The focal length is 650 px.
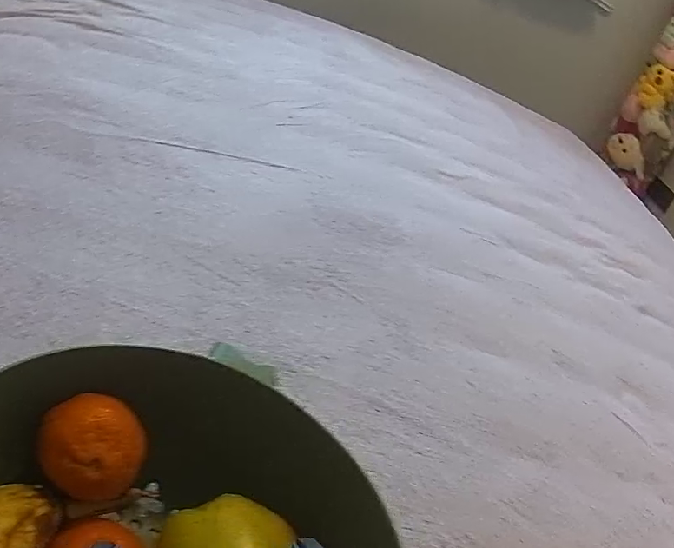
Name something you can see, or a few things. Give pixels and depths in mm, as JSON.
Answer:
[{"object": "green bowl", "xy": [234, 404], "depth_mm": 271}]

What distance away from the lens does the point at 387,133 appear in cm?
87.7

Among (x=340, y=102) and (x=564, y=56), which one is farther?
(x=564, y=56)

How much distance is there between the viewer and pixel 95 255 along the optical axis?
0.42 metres

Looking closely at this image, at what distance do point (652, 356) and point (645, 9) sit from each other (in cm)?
203.2

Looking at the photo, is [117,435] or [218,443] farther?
[218,443]

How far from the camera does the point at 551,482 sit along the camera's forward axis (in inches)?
16.66

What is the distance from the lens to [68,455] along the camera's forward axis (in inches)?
8.83

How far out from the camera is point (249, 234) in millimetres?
517

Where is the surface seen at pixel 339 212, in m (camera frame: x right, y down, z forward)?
(0.003, -0.059, 0.616)

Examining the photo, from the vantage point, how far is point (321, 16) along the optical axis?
2102 millimetres

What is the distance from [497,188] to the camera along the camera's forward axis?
2.915 feet

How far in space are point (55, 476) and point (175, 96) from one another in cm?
56.0

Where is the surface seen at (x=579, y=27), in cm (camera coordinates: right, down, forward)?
(92.6, -94.1, 218.7)

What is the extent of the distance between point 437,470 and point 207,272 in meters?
0.21

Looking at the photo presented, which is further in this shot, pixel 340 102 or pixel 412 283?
pixel 340 102

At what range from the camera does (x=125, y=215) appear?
0.47 m

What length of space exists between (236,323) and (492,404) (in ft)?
0.65
